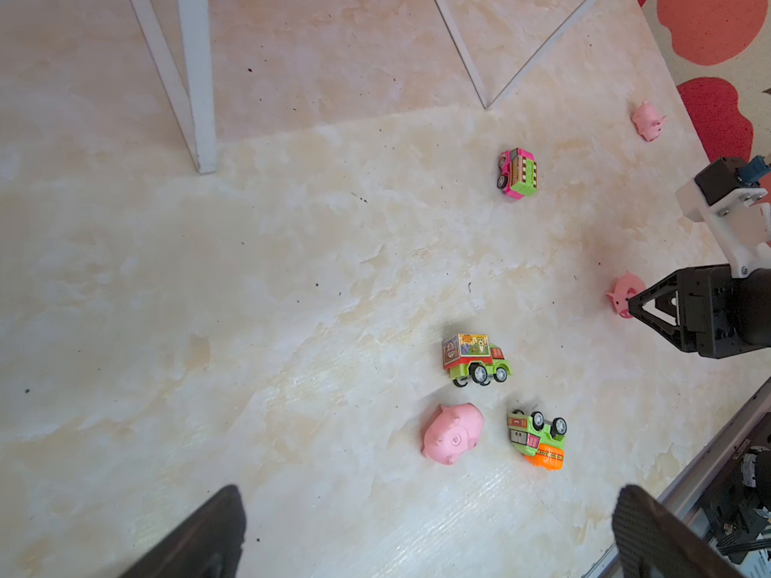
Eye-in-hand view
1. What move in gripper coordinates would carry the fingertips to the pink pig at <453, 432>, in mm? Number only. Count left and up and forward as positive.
[-18, -126, 140]
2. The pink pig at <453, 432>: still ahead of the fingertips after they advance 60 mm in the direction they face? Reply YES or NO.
YES
